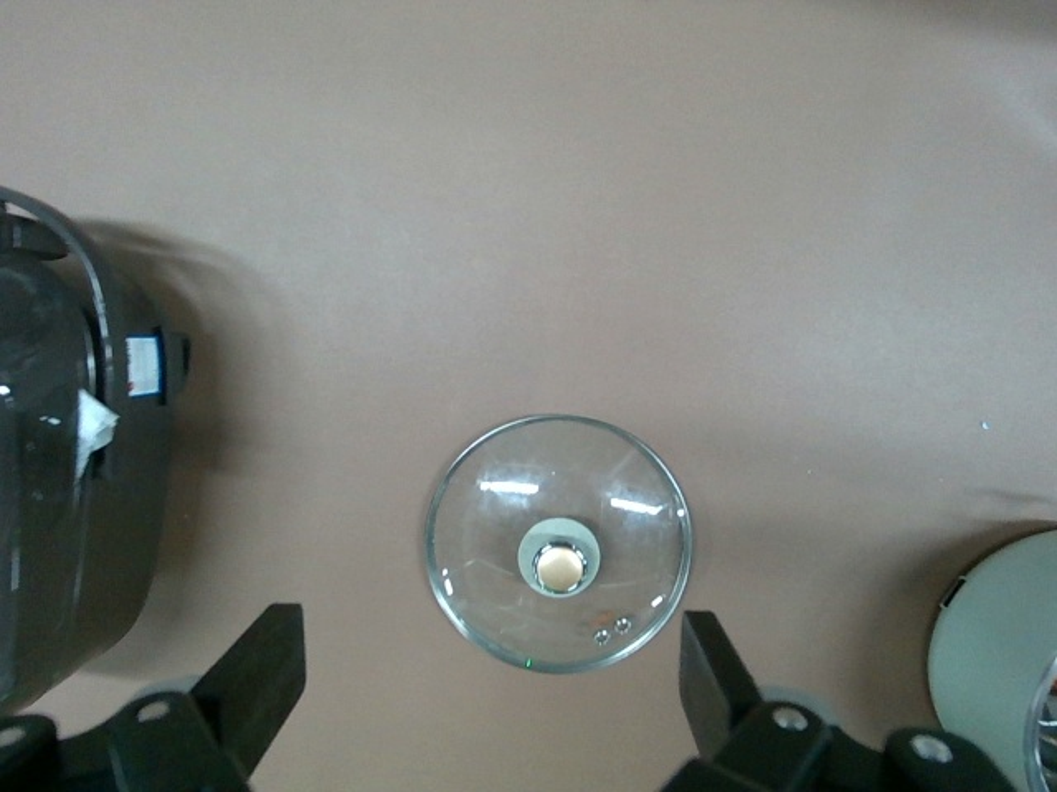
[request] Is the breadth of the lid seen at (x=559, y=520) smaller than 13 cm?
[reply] nope
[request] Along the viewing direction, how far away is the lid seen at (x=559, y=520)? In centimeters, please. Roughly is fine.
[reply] 55 cm
